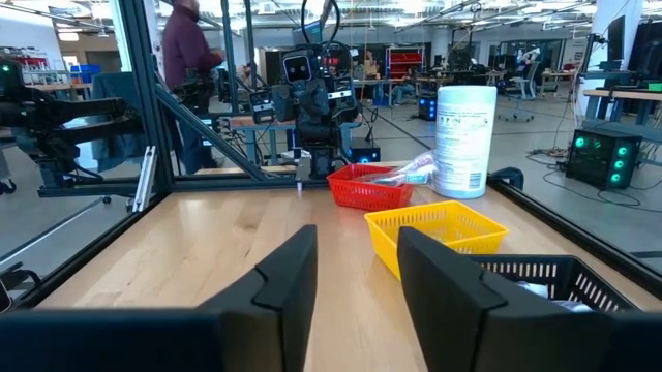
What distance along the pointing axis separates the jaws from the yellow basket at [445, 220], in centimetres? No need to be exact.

About 37 cm

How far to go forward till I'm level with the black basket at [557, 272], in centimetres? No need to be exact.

About 21 cm

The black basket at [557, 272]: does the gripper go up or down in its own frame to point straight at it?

Down

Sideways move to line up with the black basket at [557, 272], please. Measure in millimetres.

235 mm right

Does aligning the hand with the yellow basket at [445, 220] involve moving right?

Yes

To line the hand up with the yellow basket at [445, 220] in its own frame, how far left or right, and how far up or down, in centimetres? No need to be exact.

17 cm right, then 18 cm down

